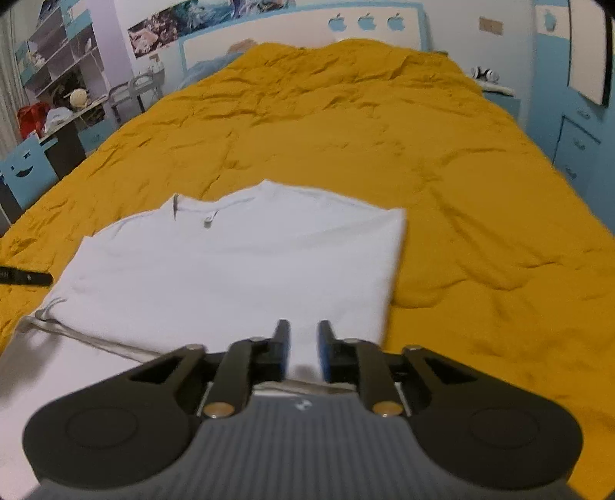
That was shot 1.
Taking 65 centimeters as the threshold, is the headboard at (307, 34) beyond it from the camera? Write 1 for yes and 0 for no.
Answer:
1
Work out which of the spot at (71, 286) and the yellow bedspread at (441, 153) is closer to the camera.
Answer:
The spot at (71, 286).
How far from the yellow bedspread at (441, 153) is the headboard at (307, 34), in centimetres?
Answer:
150.3 centimeters.
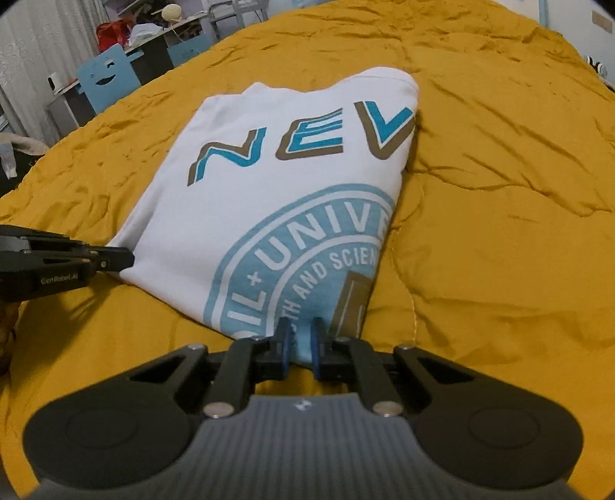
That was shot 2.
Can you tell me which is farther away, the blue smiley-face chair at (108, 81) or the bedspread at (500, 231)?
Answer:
The blue smiley-face chair.
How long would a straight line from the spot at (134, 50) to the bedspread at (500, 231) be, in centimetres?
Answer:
269.4 centimeters.
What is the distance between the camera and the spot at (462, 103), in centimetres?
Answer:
29.2 centimeters.
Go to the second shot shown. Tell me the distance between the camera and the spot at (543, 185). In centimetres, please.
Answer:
18.3 centimeters.
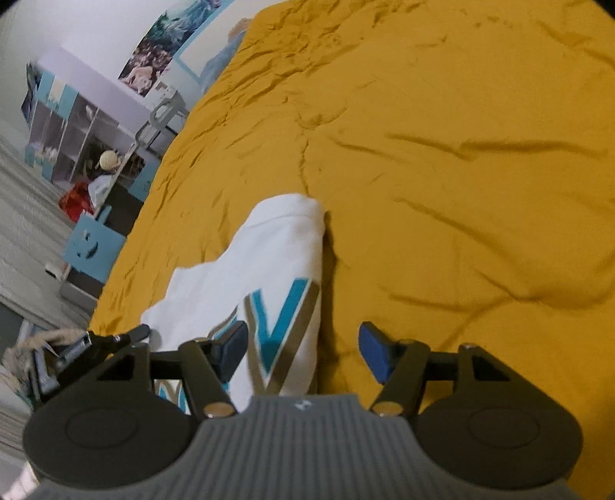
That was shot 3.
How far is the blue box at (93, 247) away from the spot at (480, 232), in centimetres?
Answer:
220.7 centimeters.
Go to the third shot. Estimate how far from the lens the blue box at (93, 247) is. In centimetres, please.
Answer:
164.5 centimeters.
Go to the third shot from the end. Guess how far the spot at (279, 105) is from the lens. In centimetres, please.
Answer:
85.1 centimeters.
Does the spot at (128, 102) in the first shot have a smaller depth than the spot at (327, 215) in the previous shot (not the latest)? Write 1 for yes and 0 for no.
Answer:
0
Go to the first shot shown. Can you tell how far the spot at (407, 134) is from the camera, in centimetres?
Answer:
49.6 centimeters.
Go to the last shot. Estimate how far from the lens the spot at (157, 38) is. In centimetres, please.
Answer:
130.9 centimeters.
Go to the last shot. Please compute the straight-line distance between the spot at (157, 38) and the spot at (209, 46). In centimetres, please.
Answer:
40.8 centimeters.
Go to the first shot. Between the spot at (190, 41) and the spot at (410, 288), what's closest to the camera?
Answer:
The spot at (410, 288).
